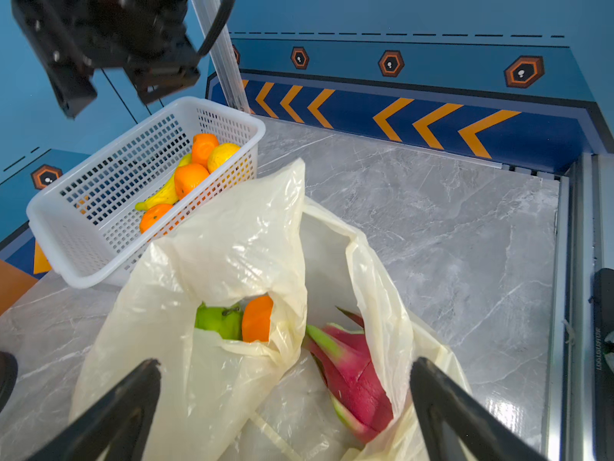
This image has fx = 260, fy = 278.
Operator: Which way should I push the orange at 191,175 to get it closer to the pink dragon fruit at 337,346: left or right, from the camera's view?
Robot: right
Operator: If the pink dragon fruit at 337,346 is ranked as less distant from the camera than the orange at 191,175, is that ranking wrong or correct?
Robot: correct
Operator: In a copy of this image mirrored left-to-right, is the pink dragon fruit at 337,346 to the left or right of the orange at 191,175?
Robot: left
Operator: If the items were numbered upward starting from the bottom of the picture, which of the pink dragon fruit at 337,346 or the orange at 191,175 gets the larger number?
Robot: the orange
